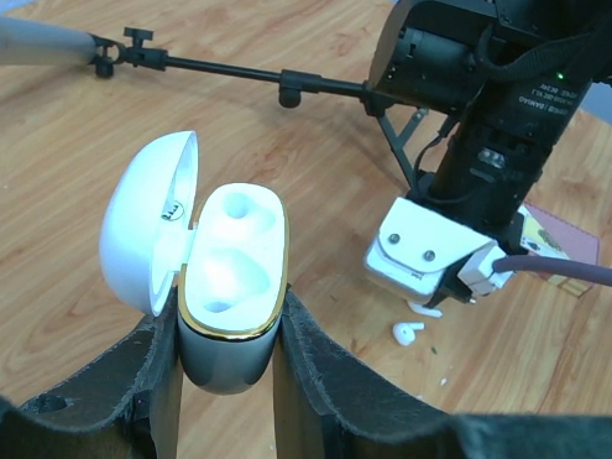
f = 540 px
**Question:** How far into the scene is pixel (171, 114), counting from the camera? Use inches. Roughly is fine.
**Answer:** 20 in.

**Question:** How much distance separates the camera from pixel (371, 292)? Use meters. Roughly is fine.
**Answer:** 0.45 m.

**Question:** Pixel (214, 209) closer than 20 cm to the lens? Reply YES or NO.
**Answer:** YES.

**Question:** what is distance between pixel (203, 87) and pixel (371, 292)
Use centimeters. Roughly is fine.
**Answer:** 28 cm.

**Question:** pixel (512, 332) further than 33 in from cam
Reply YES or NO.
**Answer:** NO.

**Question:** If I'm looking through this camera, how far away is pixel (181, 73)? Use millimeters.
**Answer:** 559 mm.

